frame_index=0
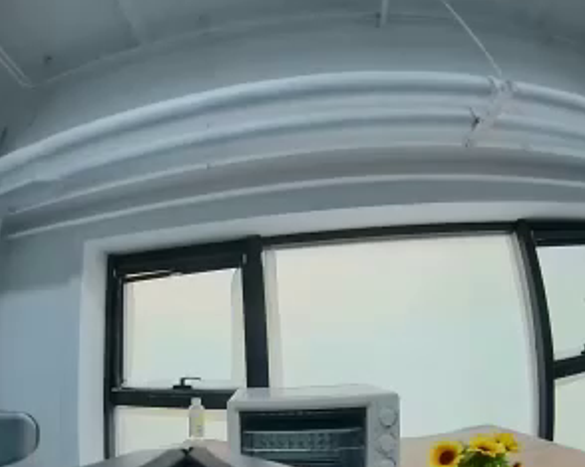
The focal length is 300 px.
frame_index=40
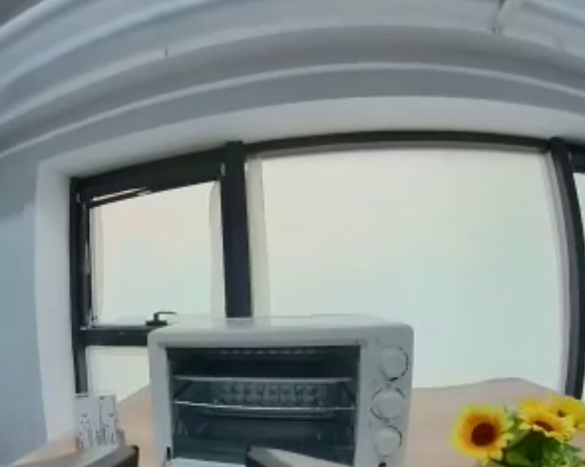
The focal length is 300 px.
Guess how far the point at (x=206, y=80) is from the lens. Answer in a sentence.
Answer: Its depth is about 3.9 feet.
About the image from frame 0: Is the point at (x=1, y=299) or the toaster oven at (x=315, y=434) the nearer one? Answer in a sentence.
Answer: It's the toaster oven at (x=315, y=434).
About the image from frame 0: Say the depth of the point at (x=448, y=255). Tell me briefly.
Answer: About 5.9 feet.
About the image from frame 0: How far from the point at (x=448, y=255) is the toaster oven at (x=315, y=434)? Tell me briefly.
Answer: Roughly 4.8 feet in a straight line.
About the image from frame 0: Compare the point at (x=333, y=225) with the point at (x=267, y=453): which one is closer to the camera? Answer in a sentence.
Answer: The point at (x=267, y=453) is nearer the lens.
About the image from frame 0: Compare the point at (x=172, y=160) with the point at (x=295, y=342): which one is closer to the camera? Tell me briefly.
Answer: The point at (x=172, y=160), by the look of it.
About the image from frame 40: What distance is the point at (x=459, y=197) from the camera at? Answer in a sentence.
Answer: The camera is 4.7 feet from the point at (x=459, y=197).
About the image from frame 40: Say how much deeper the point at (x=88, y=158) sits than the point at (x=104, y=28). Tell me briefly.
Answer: Just about 1.2 feet.
